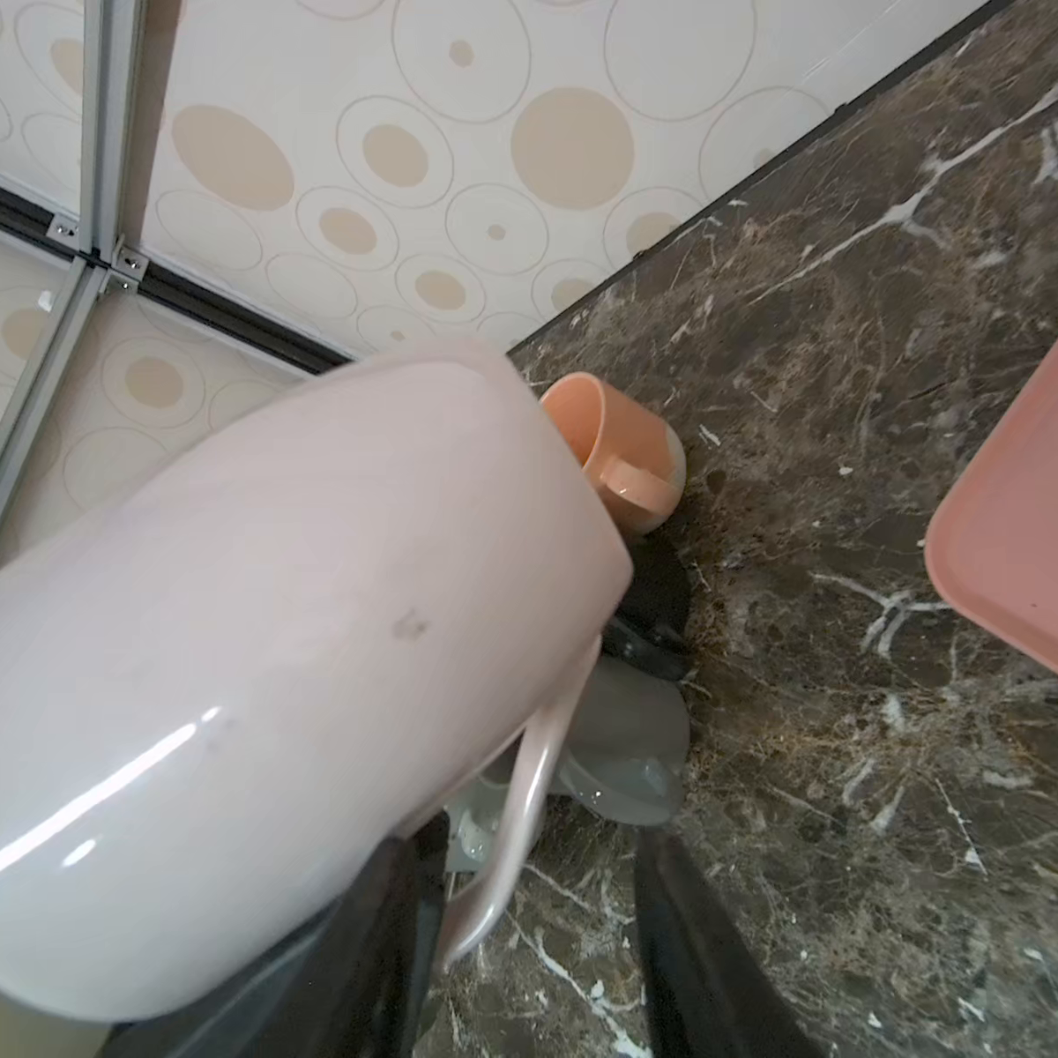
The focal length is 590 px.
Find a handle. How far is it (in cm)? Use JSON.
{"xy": [624, 479], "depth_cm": 34.4}
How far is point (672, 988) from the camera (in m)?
0.075
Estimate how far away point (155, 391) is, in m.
0.694
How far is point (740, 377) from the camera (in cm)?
40.9
